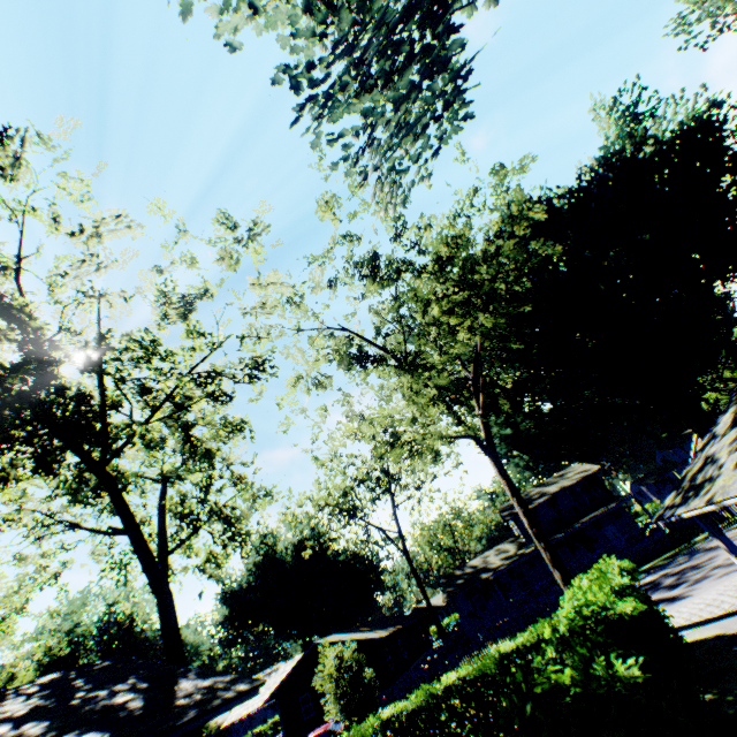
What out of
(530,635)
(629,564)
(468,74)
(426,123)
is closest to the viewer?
(468,74)

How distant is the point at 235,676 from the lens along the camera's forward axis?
6.02m

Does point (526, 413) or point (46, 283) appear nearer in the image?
point (46, 283)

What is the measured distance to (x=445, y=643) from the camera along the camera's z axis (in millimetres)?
36875

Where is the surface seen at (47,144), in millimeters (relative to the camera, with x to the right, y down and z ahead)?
(-12198, -8519, 14016)

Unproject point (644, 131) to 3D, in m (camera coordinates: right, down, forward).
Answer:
(19.03, -16.33, 25.42)

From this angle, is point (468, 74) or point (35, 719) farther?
point (468, 74)

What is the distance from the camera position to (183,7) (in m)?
6.45

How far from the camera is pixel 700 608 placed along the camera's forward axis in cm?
1412

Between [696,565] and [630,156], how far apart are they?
89.8 feet

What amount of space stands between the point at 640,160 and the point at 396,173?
86.3 feet

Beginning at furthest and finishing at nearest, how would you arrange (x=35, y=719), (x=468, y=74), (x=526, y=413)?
(x=526, y=413), (x=468, y=74), (x=35, y=719)

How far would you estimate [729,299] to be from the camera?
36.6 meters

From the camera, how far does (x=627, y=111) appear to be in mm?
28094

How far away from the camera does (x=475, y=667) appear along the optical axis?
1309 centimetres

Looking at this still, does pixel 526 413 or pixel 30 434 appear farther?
pixel 526 413

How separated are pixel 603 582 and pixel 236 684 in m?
8.48

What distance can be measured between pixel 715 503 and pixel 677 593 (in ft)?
54.4

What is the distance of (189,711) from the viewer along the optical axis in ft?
16.4

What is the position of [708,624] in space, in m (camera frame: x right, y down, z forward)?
(11.62, 8.75, 12.59)

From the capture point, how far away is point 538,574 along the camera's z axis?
123ft

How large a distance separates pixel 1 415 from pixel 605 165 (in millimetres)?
38131

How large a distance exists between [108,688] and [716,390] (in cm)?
4636
